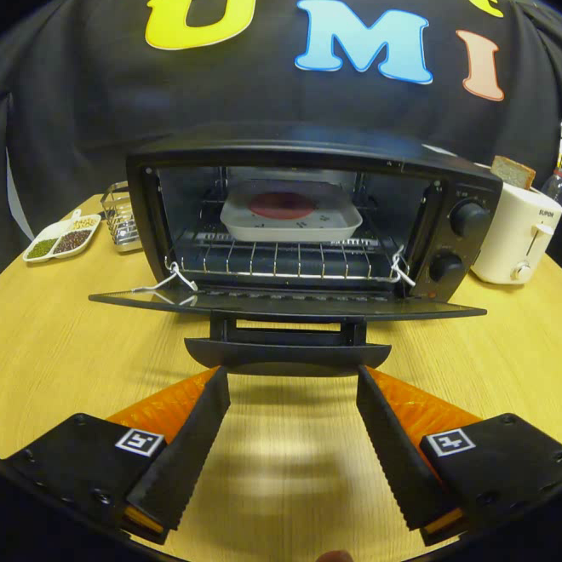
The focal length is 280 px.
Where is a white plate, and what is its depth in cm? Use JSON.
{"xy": [331, 222], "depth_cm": 28.1}
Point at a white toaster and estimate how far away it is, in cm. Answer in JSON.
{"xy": [528, 211], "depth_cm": 26.7}
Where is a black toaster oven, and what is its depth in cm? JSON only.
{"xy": [301, 273], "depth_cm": 25.7}
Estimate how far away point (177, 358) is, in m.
0.23
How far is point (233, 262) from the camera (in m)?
0.26
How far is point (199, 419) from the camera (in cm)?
9.4
